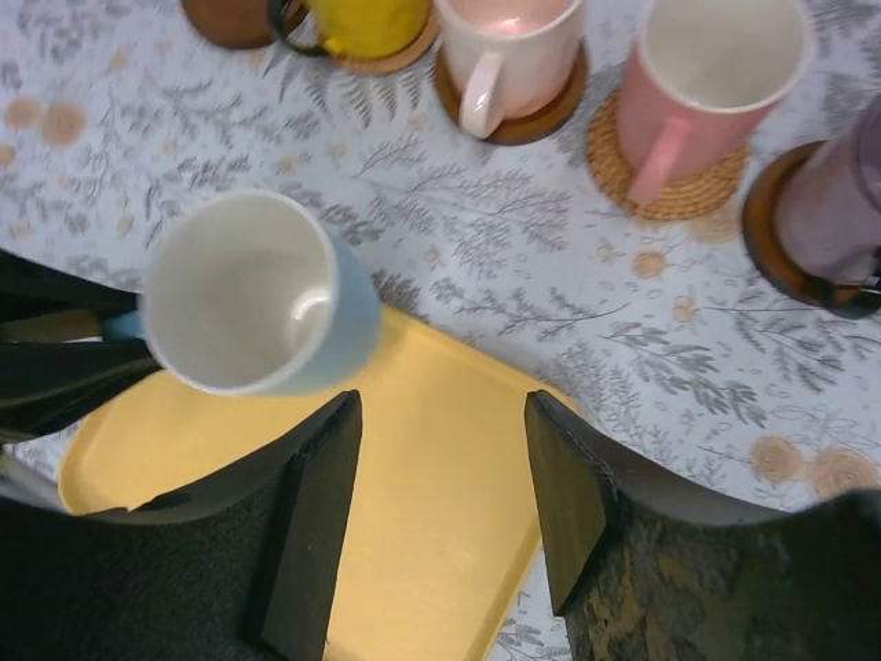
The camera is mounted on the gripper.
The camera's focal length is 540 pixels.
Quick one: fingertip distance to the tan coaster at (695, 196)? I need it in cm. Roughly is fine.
Approximately 28 centimetres.
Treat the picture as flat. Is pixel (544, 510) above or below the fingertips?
In the picture, pixel (544, 510) is below the fingertips.
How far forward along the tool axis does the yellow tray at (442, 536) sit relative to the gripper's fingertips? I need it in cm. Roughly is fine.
Approximately 4 centimetres.
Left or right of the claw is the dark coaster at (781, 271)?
The dark coaster at (781, 271)? right.
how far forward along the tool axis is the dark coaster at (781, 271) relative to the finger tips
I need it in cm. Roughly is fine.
16 centimetres in the pointing direction.
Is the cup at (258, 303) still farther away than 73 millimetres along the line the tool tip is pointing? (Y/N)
Y.
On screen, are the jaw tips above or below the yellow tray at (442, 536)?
In the image, the jaw tips are above the yellow tray at (442, 536).
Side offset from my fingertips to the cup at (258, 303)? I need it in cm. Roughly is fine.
Around 9 centimetres left.
